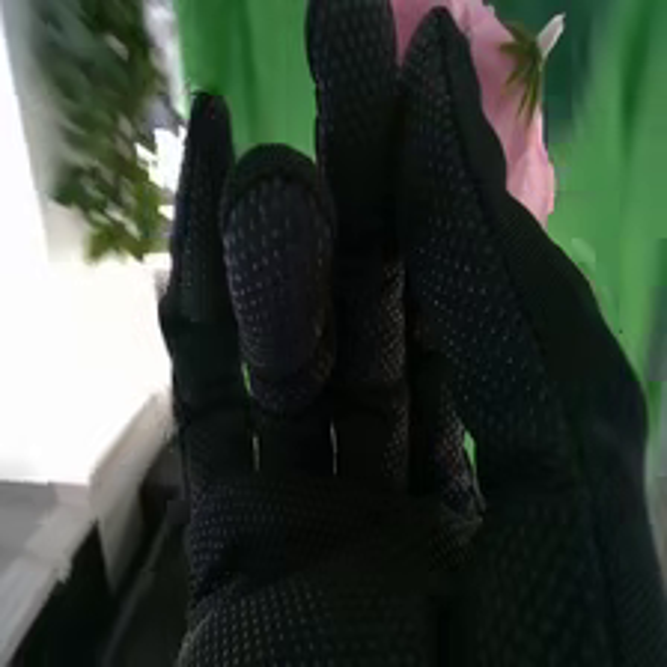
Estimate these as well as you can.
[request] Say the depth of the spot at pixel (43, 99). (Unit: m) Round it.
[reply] roughly 1.7 m
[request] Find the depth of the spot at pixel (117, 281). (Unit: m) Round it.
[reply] roughly 2.3 m
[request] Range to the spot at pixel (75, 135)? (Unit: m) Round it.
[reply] roughly 1.9 m
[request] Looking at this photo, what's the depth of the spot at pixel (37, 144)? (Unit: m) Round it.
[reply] roughly 1.7 m
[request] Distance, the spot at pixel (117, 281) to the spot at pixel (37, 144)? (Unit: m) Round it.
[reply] roughly 0.7 m
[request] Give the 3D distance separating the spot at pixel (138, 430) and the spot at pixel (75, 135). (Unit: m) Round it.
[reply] roughly 1.3 m
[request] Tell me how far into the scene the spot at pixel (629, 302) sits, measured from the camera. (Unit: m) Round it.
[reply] roughly 1.0 m
